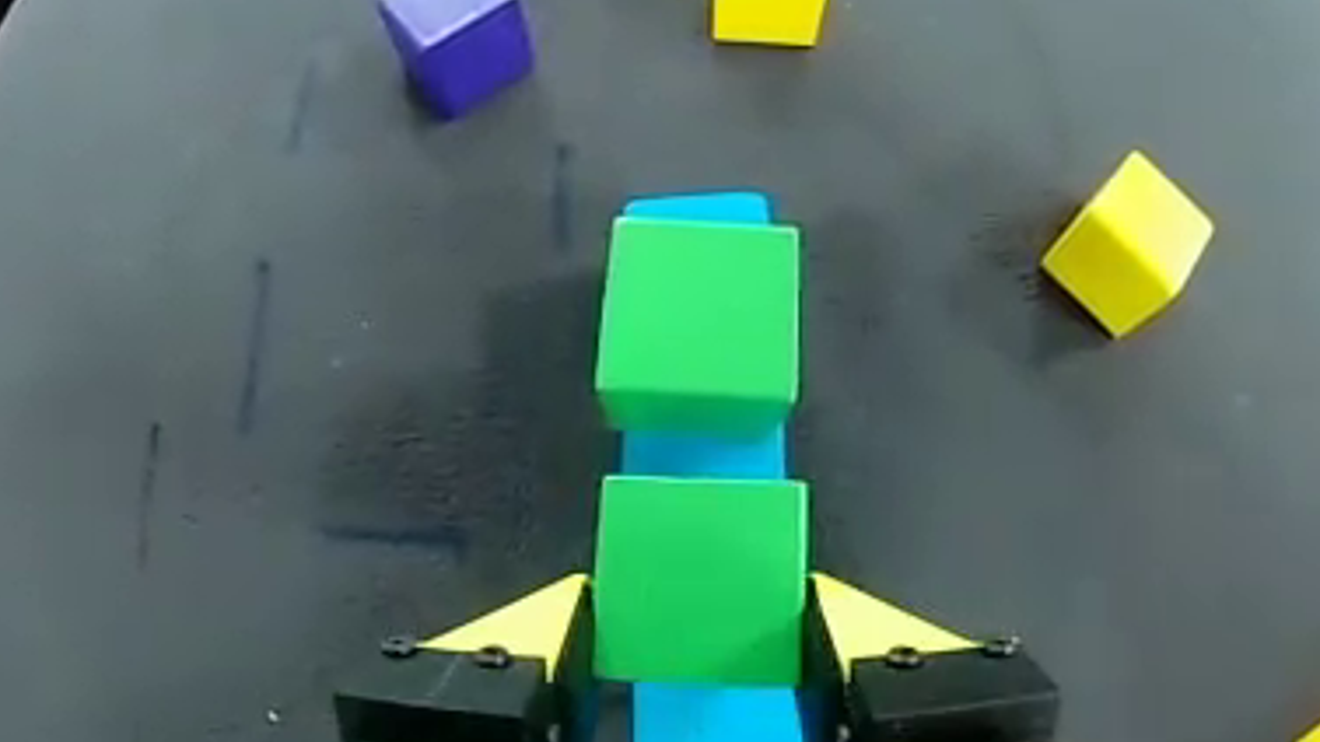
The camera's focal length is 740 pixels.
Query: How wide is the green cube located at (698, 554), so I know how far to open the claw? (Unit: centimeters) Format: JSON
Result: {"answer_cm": 2.9}
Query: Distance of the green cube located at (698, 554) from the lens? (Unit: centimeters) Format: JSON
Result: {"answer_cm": 9.6}
